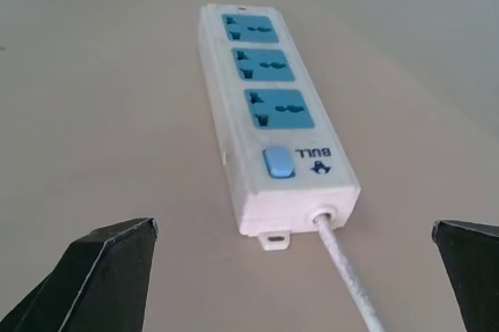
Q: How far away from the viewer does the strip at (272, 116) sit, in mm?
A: 230 millimeters
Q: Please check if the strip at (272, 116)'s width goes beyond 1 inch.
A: Yes
